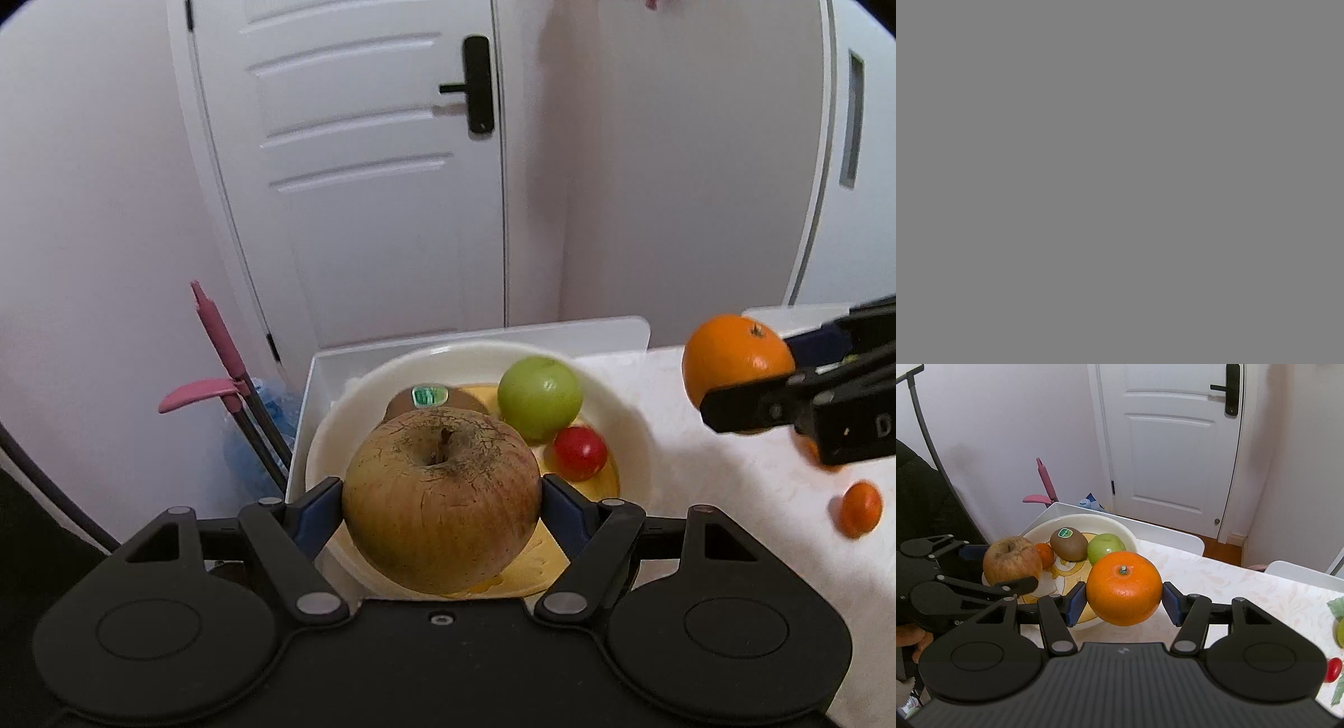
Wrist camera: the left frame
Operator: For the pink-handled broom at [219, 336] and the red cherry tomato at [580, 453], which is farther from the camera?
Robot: The pink-handled broom.
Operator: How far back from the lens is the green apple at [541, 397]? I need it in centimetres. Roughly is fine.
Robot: About 24 centimetres.
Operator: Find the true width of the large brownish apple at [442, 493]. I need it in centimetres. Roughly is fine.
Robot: About 6 centimetres.
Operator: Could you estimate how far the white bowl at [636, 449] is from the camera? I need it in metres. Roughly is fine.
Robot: About 0.23 metres.
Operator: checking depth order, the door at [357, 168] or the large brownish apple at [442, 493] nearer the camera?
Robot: The large brownish apple.
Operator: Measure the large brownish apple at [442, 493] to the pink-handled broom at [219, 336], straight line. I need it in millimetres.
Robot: About 347 millimetres.
